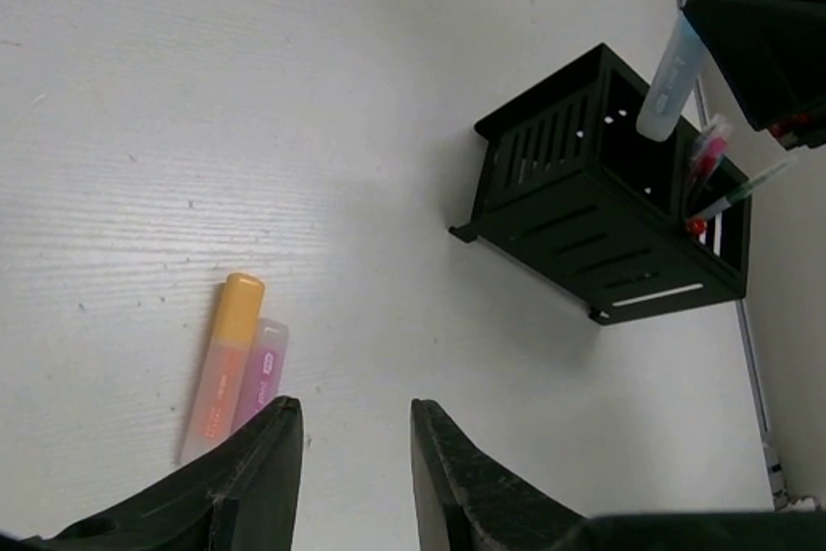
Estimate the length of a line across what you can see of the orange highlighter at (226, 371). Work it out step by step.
Physical size ≈ 2.4 cm
Edges: (202, 366), (243, 376)
Size in the image = √((243 - 202)² + (376 - 366)²) = 42 px
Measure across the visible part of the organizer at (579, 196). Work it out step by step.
Physical size ≈ 21.7 cm
Edges: (498, 110), (706, 304)
Size in the image = √((706 - 498)² + (304 - 110)²) = 284 px
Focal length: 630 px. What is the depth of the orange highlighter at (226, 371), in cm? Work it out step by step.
Depth = focal length × physical size / size in the image = 630 × 2.4 / 42 = 36.0 cm
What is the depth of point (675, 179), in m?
0.43
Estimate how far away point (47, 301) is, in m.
0.33
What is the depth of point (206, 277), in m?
0.38
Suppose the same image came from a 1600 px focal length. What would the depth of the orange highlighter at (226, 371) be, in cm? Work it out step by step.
Depth = focal length × physical size / size in the image = 1600 × 2.4 / 42 = 91.4 cm
